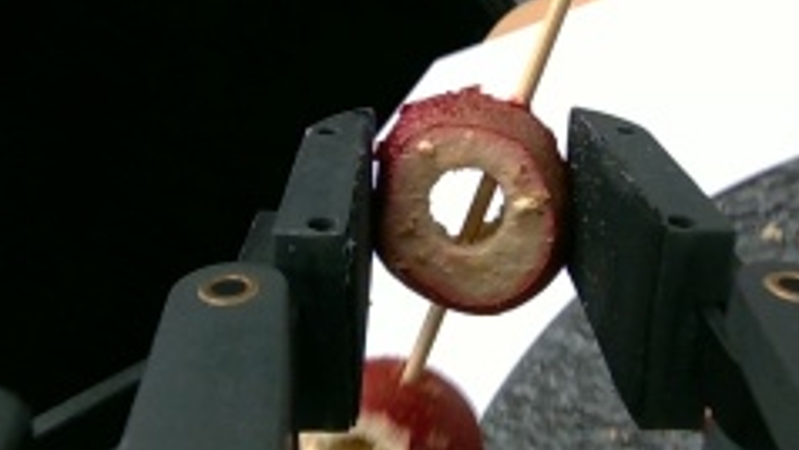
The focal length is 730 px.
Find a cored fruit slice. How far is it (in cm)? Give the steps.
Position in the image: (461, 129)
Edges: (471, 88), (471, 310)
Size in pixels = 310 − 88 = 222 px
True size ≈ 3.2 cm
Distance from the camera = focal length × true size ÷ size in pixels = 730 × 3.2 ÷ 222 = 10.5 cm
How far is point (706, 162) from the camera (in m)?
0.268
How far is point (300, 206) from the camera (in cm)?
8.0
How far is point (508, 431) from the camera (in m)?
0.202
